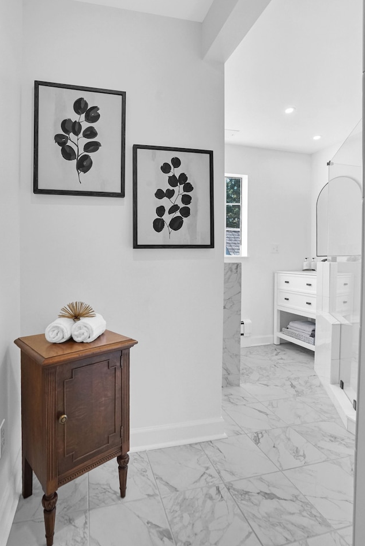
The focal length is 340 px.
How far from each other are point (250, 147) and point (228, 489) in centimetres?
378

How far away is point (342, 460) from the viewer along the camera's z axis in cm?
188

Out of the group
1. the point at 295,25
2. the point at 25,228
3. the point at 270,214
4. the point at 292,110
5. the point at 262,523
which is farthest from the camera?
the point at 270,214

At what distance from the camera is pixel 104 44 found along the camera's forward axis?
1.88 m

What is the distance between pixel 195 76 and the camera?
2025 mm

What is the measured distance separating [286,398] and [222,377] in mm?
554

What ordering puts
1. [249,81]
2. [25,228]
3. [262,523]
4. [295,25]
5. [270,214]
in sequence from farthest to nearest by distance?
[270,214], [249,81], [295,25], [25,228], [262,523]

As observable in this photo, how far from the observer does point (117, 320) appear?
195 centimetres

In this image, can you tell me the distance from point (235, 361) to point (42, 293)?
1820 millimetres

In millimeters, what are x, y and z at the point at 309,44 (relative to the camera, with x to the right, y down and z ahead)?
(853, -1527, 2292)

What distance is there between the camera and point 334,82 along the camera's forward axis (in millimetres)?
2772

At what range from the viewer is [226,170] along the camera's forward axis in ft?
13.8

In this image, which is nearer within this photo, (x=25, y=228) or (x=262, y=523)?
(x=262, y=523)

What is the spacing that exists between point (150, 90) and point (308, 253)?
3.34 m

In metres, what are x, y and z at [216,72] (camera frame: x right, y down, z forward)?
(0.20, -1.21, 2.06)

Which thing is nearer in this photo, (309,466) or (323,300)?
(309,466)

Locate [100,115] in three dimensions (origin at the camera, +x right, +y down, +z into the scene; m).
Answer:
(-0.45, -0.86, 1.86)

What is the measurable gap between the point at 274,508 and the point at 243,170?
363 centimetres

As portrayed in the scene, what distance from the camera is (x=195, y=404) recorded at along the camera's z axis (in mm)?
2103

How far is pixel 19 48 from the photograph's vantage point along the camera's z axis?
67.4 inches

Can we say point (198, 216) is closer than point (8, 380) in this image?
No

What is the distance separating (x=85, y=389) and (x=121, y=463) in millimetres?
463

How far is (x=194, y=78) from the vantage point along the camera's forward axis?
2.02m
